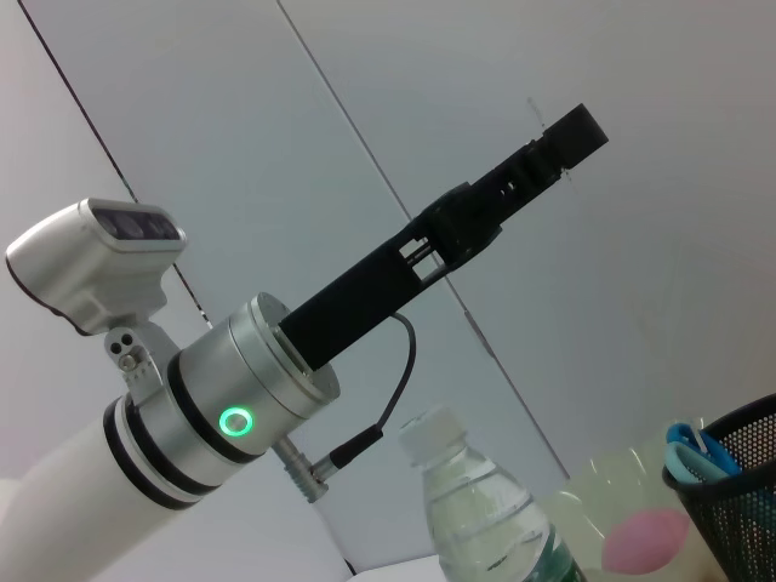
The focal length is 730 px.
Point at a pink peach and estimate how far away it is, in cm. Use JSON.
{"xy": [642, 541], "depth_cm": 42.1}
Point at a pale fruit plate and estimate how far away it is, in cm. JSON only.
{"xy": [595, 485], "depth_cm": 57.8}
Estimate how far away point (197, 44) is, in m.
0.778
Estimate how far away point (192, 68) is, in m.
0.797
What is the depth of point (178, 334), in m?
0.931
